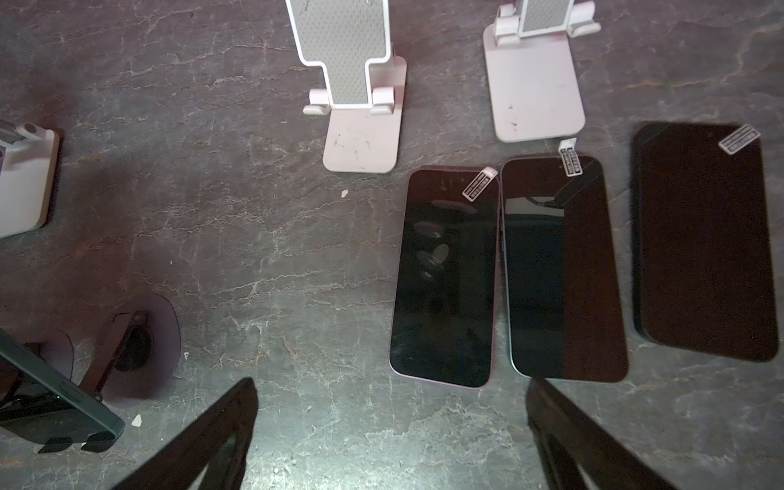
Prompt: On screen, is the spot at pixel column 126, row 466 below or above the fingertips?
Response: below

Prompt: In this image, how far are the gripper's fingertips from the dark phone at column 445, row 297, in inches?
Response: 4.4 in

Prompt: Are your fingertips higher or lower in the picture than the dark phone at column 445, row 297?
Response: lower

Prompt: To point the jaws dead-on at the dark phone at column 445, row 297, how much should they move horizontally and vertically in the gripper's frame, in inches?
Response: 1.6 in to the right, 1.4 in down

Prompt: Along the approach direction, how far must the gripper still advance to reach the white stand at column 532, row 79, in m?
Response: 0.198 m

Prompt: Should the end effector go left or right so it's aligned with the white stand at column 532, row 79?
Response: right

